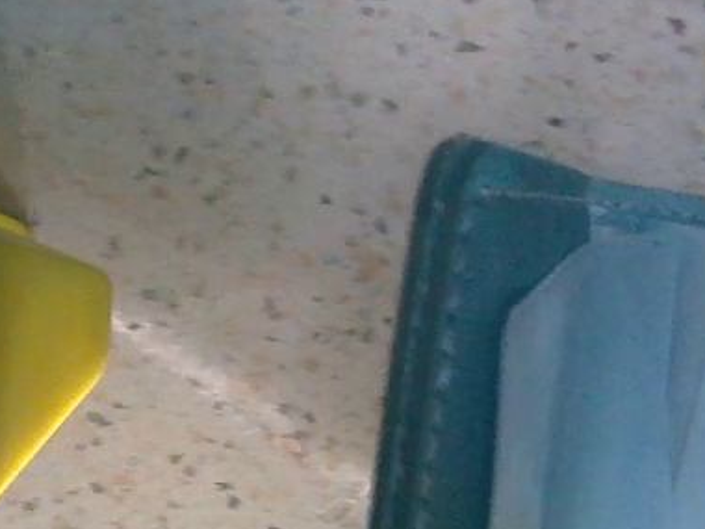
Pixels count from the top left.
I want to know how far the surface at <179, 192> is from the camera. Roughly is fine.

5 in

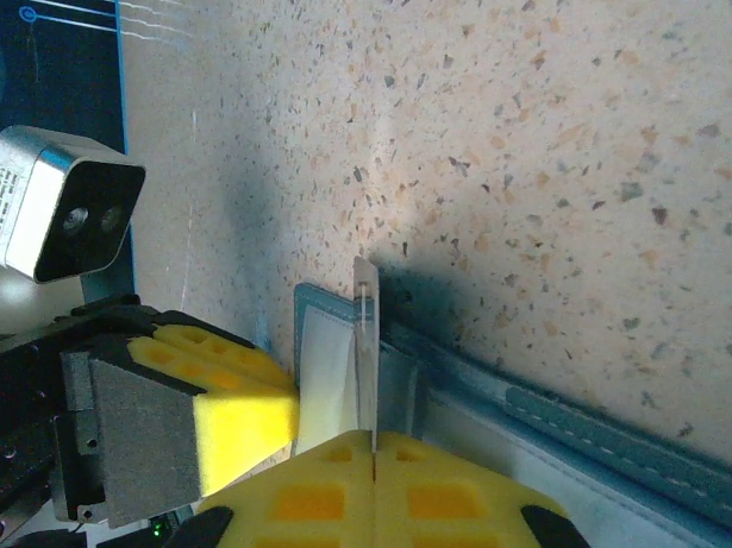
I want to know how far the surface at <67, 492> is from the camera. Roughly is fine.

6 in

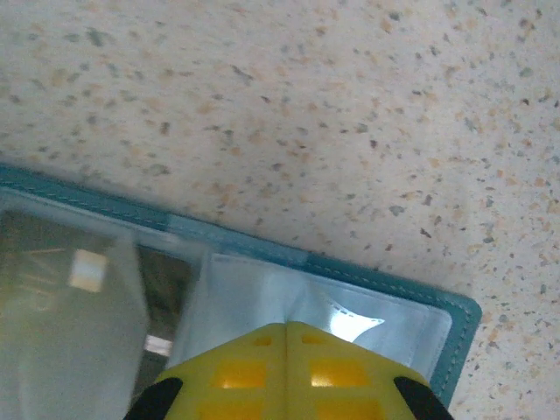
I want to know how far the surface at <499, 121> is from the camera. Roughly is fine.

4 in

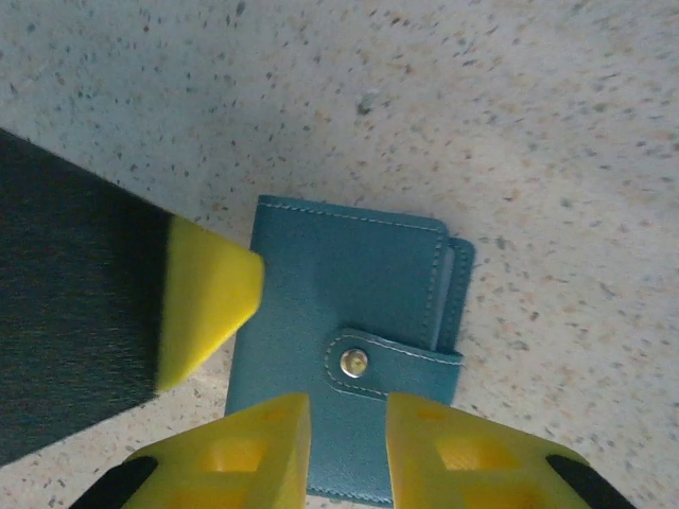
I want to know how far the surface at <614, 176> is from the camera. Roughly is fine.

6 in

